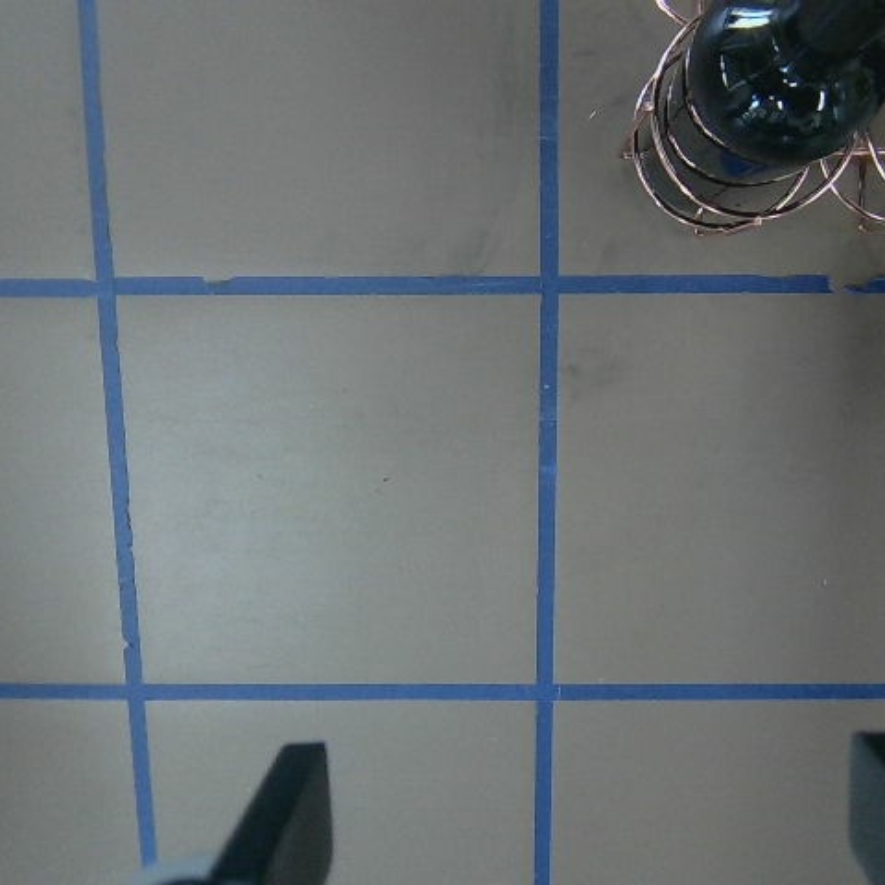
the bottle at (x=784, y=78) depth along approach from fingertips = 0.134 m
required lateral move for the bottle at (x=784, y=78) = right
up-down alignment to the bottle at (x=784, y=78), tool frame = up by 0.166 m
